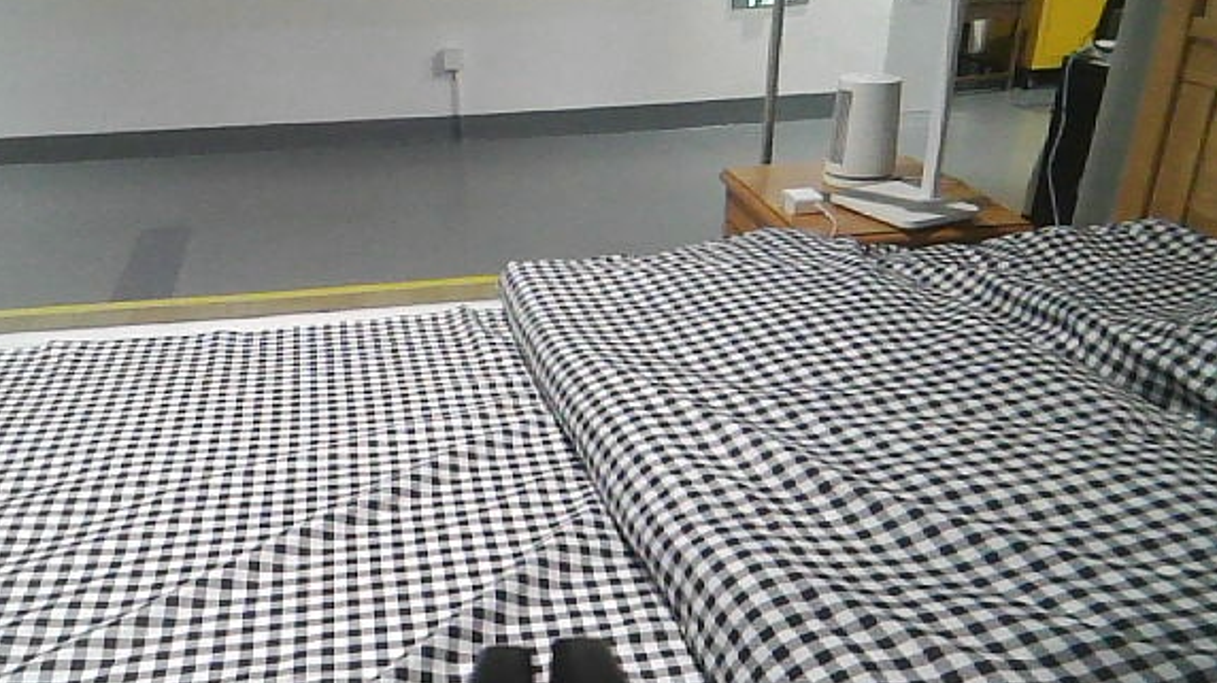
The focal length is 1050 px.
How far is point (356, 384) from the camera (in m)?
1.257
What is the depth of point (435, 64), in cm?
467.9
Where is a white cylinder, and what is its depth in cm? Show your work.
Pixel: (867, 122)
Opposite edges: (859, 180), (869, 72)
Span in pixels = sqrt((869 - 859)^2 + (180 - 72)^2) = 108 px
True span ≈ 18.8 cm
Depth = focal length * true span / span in pixels = 1050 * 18.8 / 108 = 182.8 cm
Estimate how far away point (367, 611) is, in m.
0.859
